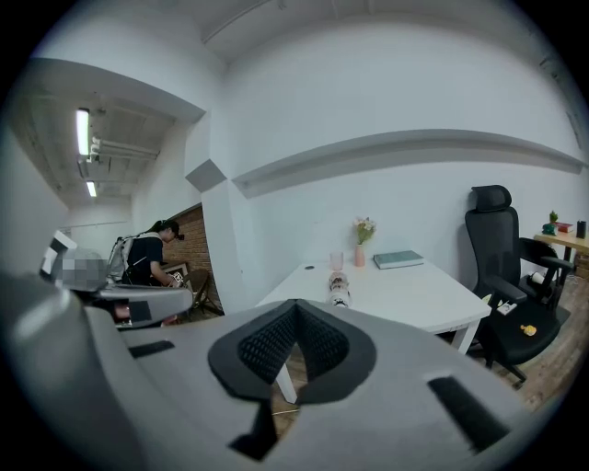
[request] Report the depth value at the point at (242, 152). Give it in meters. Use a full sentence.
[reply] The z-distance from the camera to the point at (242, 152) is 0.932 meters.
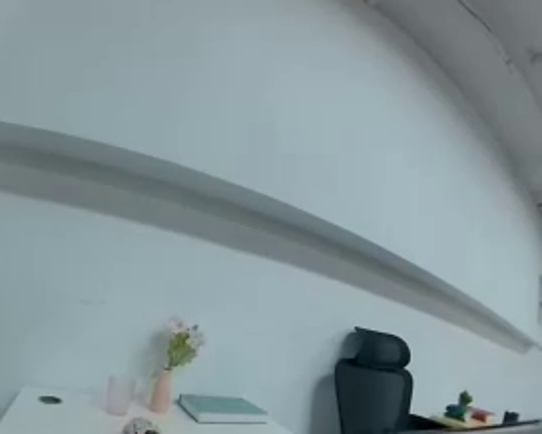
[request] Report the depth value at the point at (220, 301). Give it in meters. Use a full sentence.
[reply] The z-distance from the camera to the point at (220, 301) is 0.999 meters.
